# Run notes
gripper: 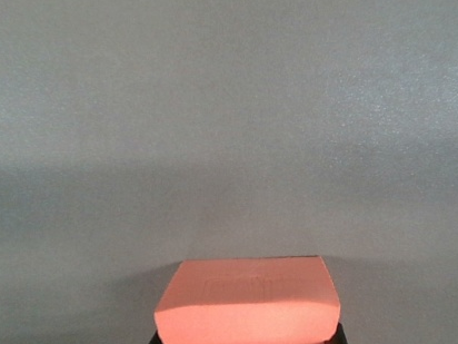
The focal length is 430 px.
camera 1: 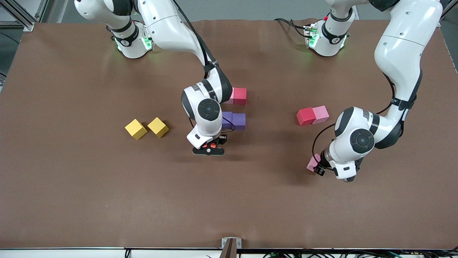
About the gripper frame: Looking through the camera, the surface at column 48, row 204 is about 19.7 cm away.
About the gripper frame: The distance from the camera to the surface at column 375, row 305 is 19.5 cm.
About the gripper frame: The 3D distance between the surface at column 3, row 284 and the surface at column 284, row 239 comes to 12.6 cm.
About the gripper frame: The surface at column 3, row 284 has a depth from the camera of 20.0 cm.
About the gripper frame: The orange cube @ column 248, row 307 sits 13.5 cm from the camera.
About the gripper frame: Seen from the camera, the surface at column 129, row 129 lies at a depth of 19.4 cm.
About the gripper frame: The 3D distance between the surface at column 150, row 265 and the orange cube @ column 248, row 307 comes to 7.4 cm.
